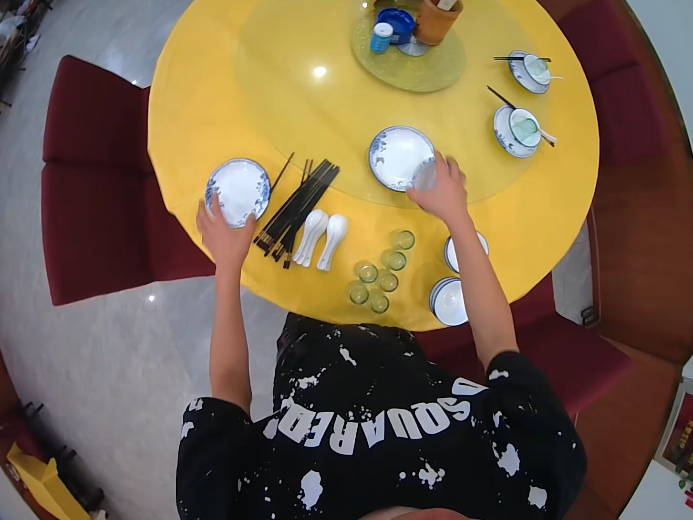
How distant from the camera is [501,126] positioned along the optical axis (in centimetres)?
65.1

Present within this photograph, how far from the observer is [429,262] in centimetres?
71.1

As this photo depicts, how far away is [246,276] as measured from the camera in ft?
2.286

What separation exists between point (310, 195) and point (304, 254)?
0.140 meters

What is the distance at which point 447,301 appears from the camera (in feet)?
2.156

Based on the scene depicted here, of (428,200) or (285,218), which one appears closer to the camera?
(428,200)

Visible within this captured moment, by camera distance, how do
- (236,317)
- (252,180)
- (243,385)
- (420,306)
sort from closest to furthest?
(243,385), (236,317), (252,180), (420,306)

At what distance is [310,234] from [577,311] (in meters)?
1.813

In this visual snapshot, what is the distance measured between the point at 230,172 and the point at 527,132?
2.476ft

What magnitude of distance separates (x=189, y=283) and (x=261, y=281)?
101.4cm

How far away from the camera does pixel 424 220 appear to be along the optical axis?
706 millimetres

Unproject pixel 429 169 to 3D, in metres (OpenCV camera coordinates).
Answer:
(0.177, -0.194, 0.596)

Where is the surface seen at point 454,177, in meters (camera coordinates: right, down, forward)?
(0.209, -0.160, 0.531)

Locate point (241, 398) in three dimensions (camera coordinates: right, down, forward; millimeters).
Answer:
(-174, 225, 422)

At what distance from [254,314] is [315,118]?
1.034m

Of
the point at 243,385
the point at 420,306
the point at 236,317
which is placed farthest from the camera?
the point at 420,306

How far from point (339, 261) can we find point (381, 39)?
571mm

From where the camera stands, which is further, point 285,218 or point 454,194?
point 285,218

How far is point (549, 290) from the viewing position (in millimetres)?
1016

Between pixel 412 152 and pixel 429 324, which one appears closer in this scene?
pixel 412 152

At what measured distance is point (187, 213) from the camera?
0.684m

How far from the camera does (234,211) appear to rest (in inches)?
24.93

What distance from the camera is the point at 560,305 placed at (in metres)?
1.459
